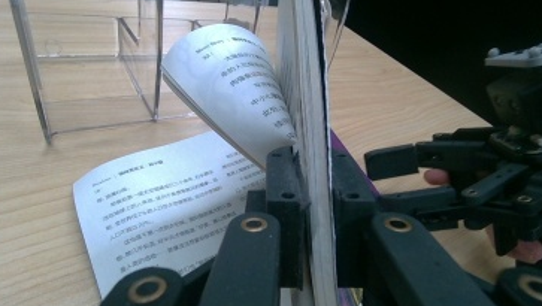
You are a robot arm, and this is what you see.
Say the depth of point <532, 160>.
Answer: about 7.2 inches
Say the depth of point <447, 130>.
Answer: about 16.7 inches
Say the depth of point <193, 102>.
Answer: about 5.2 inches
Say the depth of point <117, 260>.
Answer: about 7.1 inches
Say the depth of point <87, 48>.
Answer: about 13.4 inches
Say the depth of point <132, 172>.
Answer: about 8.9 inches
